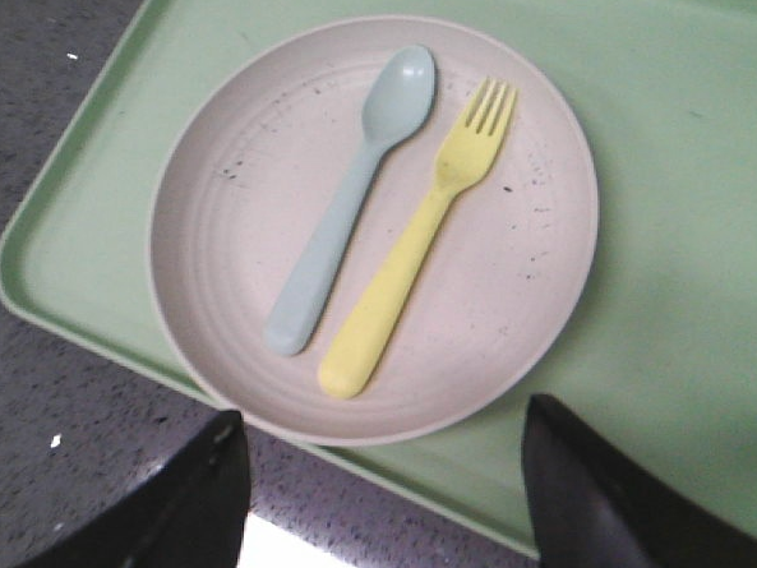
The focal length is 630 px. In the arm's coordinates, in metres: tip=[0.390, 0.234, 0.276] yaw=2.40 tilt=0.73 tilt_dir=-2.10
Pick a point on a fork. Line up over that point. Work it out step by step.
Fork: at (469, 151)
Where the gripper would land: (466, 481)
Gap right in the picture: about 0.012 m
Gap up in the picture: about 0.148 m
Picture right, in the arm's axes = (cos(yaw), sin(yaw)) = (cos(2.40), sin(2.40)) = (-0.737, 0.675)
Picture up, in the arm's axes = (-sin(yaw), cos(yaw)) = (-0.675, -0.737)
Move = gap right * picture right + gap up * picture up = 0.012 * (-0.737, 0.675) + 0.148 * (-0.675, -0.737) = (-0.109, -0.101) m
Target = tip + move = (0.390, 0.234) + (-0.109, -0.101) = (0.281, 0.133) m
Length of the move = sqrt((-0.109)^2 + (-0.101)^2) = 0.149 m
Lined up already (within 0.02 m)? 0.149 >= 0.02, so no
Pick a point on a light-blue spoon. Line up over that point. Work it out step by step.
Light-blue spoon: at (401, 95)
Where the gripper would land: (466, 481)
Gap right in the picture: about -0.019 m
Gap up in the picture: about 0.182 m
Picture right, in the arm's axes = (cos(yaw), sin(yaw)) = (cos(2.40), sin(2.40)) = (-0.737, 0.675)
Picture up, in the arm's axes = (-sin(yaw), cos(yaw)) = (-0.675, -0.737)
Move = gap right * picture right + gap up * picture up = -0.019 * (-0.737, 0.675) + 0.182 * (-0.675, -0.737) = (-0.109, -0.147) m
Target = tip + move = (0.390, 0.234) + (-0.109, -0.147) = (0.281, 0.087) m
Length of the move = sqrt((-0.109)^2 + (-0.147)^2) = 0.183 m
Lined up already (within 0.02 m)? 0.183 >= 0.02, so no
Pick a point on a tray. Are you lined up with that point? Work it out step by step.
Tray: at (668, 356)
Where the gripper would land: (466, 481)
Gap right in the picture: about 0.085 m
Gap up in the picture: about 0.047 m
Picture right, in the arm's axes = (cos(yaw), sin(yaw)) = (cos(2.40), sin(2.40)) = (-0.737, 0.675)
Picture up, in the arm's axes = (-sin(yaw), cos(yaw)) = (-0.675, -0.737)
Move = gap right * picture right + gap up * picture up = 0.085 * (-0.737, 0.675) + 0.047 * (-0.675, -0.737) = (-0.094, 0.023) m
Target = tip + move = (0.390, 0.234) + (-0.094, 0.023) = (0.296, 0.257) m
Length of the move = sqrt((-0.094)^2 + 0.023^2) = 0.097 m
Lined up (within 0.02 m)? 0.097 >= 0.02, so no
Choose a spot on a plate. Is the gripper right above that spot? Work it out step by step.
Plate: at (259, 161)
Where the gripper would land: (466, 481)
Gap right in the picture: about -0.094 m
Gap up in the picture: about 0.158 m
Picture right, in the arm's axes = (cos(yaw), sin(yaw)) = (cos(2.40), sin(2.40)) = (-0.737, 0.675)
Picture up, in the arm's axes = (-sin(yaw), cos(yaw)) = (-0.675, -0.737)
Move = gap right * picture right + gap up * picture up = -0.094 * (-0.737, 0.675) + 0.158 * (-0.675, -0.737) = (-0.037, -0.180) m
Target = tip + move = (0.390, 0.234) + (-0.037, -0.180) = (0.353, 0.054) m
Length of the move = sqrt((-0.037)^2 + (-0.180)^2) = 0.184 m
Lined up (within 0.02 m)? 0.184 >= 0.02, so no
